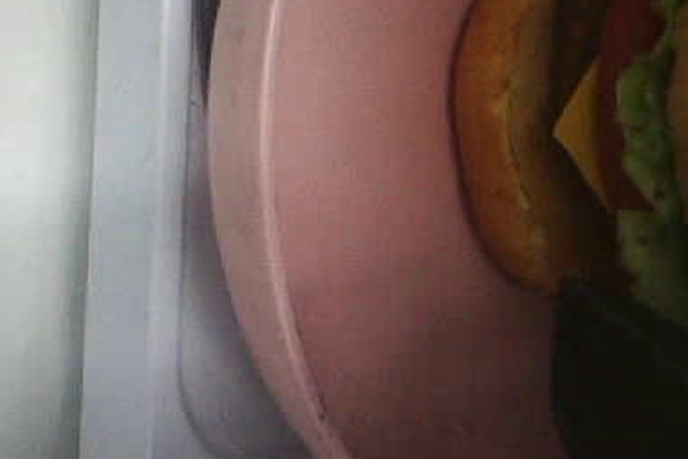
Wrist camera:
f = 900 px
On the horizontal axis of the image, the gripper is positioned relative to the burger at pixel 631,71 on the left.
The vertical direction in the image that takes the gripper toward the burger at pixel 631,71 is up.
